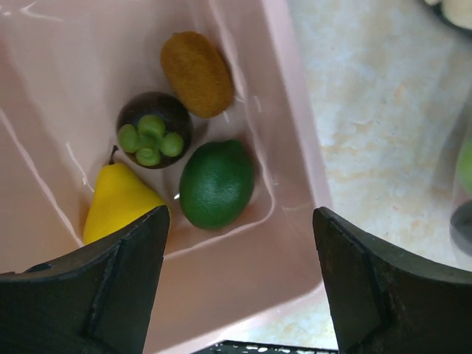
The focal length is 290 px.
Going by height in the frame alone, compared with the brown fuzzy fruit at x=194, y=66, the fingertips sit lower.
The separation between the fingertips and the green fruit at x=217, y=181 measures 97 millimetres.
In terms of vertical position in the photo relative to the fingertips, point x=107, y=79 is further up.
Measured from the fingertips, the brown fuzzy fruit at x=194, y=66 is 127 millimetres away.
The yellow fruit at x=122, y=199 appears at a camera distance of 252 millimetres.
